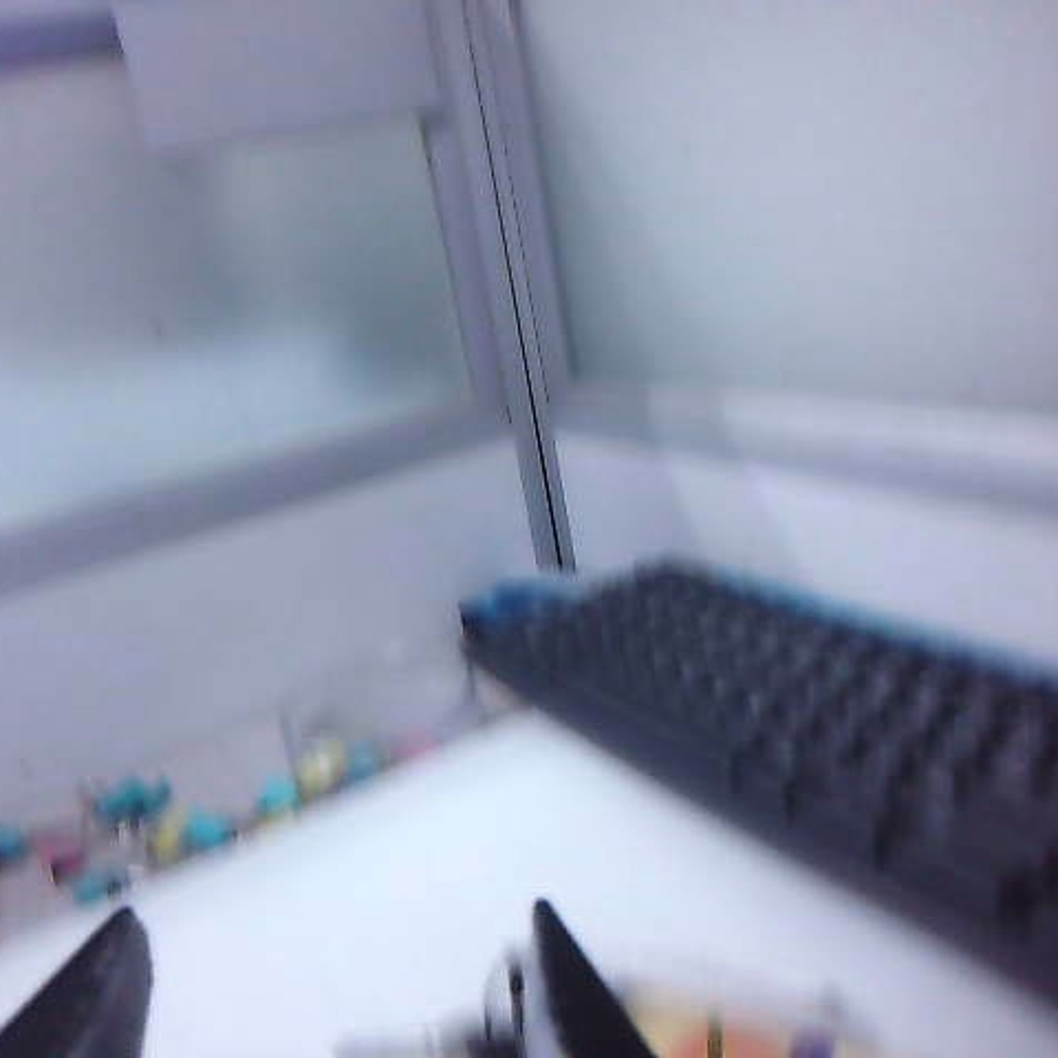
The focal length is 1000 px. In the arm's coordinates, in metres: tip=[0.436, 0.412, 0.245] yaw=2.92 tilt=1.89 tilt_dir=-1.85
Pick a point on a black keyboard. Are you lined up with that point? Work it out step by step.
Black keyboard: pixel (946, 776)
Where the gripper would land if lowered straight down: below the image
Gap right in the image ~ 0.151 m
Gap up in the image ~ 0.210 m
Image right, in the arm's axes = (cos(yaw), sin(yaw)) = (cos(2.92), sin(2.92)) = (-0.976, 0.220)
Image up, in the arm's axes = (-sin(yaw), cos(yaw)) = (-0.220, -0.976)
Move = gap right * image right + gap up * image up = 0.151 * (-0.976, 0.220) + 0.210 * (-0.220, -0.976) = (-0.194, -0.172) m
Target = tip + move = (0.436, 0.412) + (-0.194, -0.172) = (0.242, 0.240) m
Distance to move = sqrt((-0.194)**2 + (-0.172)**2) = 0.259 m
Lined up (within 0.02 m)? 0.259 >= 0.02, so no
